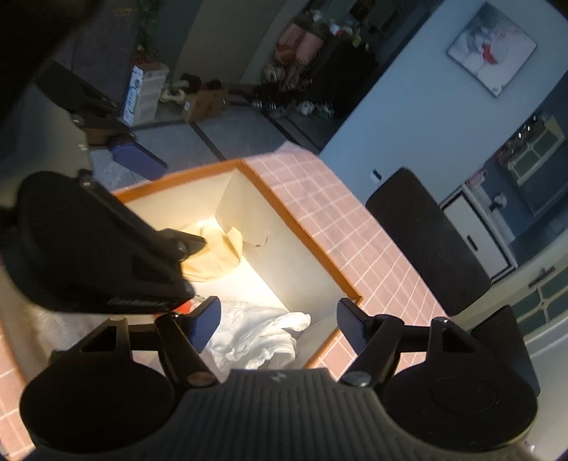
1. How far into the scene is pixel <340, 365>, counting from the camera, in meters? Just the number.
0.342
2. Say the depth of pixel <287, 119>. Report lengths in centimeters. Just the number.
246.6
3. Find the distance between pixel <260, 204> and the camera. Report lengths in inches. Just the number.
12.1
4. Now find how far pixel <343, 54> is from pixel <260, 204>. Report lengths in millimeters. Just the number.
2875
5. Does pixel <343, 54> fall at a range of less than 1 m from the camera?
no
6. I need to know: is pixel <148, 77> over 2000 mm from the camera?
no
